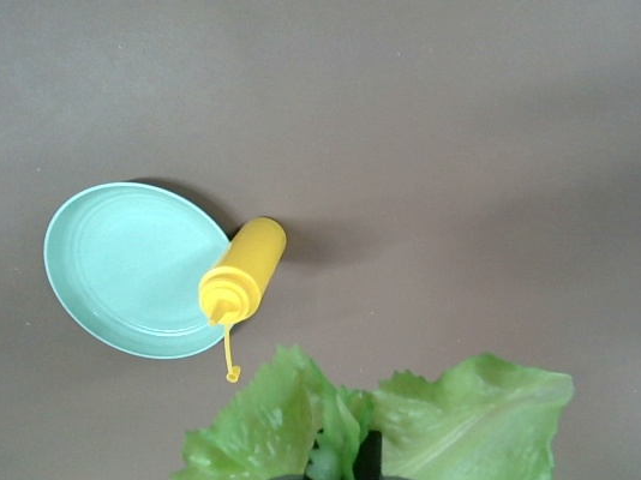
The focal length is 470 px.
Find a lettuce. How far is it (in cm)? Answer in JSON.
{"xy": [471, 431], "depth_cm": 15.2}
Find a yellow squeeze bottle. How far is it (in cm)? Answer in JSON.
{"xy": [231, 288], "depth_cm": 34.5}
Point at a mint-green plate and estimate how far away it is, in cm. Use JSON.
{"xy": [130, 249], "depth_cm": 48.1}
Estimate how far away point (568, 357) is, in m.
0.56
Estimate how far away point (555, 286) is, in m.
0.51
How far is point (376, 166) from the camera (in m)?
0.45
